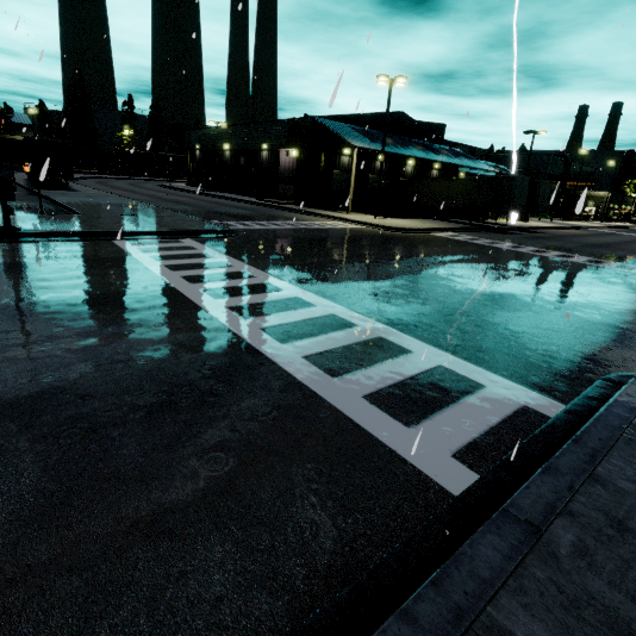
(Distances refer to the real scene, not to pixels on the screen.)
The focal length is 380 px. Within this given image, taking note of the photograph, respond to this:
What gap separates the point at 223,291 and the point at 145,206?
17956mm

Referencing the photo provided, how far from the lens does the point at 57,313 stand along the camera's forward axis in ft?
23.8

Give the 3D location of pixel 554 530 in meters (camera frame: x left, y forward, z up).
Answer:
(-1.90, 3.09, -1.69)

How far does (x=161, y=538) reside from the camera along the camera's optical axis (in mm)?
3140

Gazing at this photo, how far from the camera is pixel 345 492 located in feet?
12.1

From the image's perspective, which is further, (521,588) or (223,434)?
(223,434)

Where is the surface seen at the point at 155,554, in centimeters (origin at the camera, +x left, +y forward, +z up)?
(121, 302, -176)

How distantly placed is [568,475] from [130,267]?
35.7 ft

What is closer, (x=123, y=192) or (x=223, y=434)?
(x=223, y=434)

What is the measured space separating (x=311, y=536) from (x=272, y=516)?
1.26 ft

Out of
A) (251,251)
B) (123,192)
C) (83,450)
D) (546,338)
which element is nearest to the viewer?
(83,450)

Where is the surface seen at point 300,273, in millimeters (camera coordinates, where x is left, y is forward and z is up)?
(520, 11733, 1422)

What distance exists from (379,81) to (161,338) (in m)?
27.2

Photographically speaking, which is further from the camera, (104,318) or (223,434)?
(104,318)

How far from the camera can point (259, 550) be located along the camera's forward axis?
309 cm

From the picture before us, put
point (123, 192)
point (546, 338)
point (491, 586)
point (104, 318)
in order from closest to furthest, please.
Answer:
1. point (491, 586)
2. point (104, 318)
3. point (546, 338)
4. point (123, 192)

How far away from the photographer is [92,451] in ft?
13.1

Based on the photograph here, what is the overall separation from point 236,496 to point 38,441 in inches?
86.3

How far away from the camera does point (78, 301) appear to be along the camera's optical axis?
794 cm

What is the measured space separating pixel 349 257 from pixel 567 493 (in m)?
12.1

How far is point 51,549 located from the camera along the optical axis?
119 inches

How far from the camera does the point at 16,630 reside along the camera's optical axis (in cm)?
252

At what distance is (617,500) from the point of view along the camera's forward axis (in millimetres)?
3428
